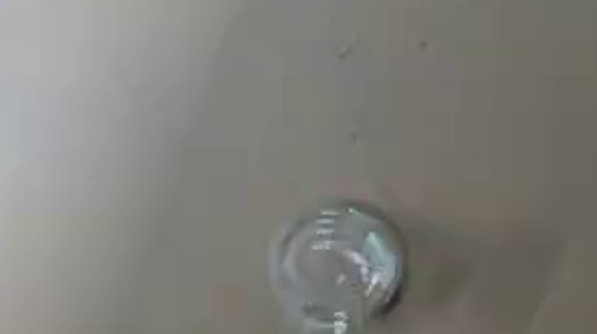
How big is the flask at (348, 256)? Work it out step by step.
Actual size ≈ 10.2 cm
Endpoints: (287, 325), (385, 217)
Size in pixels = √((385 − 287)² + (325 − 217)²) = 146 px
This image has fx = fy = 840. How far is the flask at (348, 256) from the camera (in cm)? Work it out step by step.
Distance = focal length × actual size / size in pixels = 840 × 10.2 / 146 = 58.7 cm
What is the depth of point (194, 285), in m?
0.591
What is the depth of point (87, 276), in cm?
60.1
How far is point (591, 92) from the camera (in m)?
0.544
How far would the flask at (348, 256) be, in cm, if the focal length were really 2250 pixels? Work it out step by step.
Distance = focal length × actual size / size in pixels = 2250 × 10.2 / 146 = 157.2 cm
